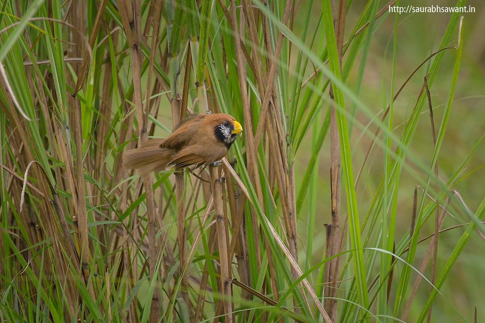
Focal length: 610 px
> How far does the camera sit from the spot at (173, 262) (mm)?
~1009 millimeters
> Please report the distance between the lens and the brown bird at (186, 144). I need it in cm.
~85.7 centimeters
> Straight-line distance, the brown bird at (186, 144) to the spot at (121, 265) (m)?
~0.225 meters
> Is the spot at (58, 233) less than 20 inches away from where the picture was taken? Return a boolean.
False
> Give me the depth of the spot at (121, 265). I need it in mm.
~933 millimeters
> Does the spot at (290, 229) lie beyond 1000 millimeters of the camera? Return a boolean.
False
